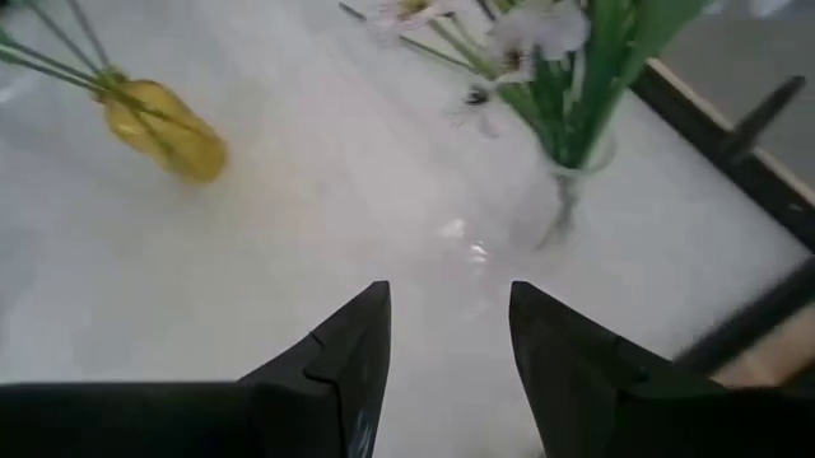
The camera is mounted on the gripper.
The longest visible dimension of the yellow vase is 11.9 centimeters.
Relative to the camera, the yellow vase sits at a depth of 38.5 centimeters.
The true width of the yellow vase is 5.9 centimeters.
